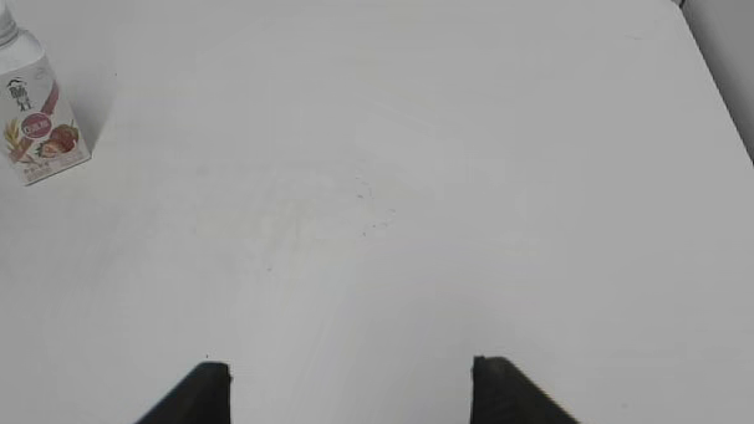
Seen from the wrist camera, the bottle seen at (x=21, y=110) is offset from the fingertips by 0.210 metres left.
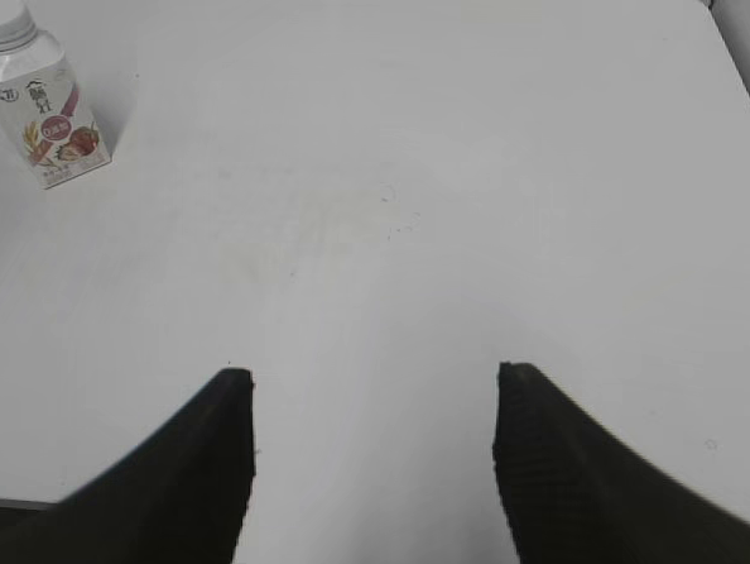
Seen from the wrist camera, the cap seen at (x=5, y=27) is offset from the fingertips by 0.211 metres left.
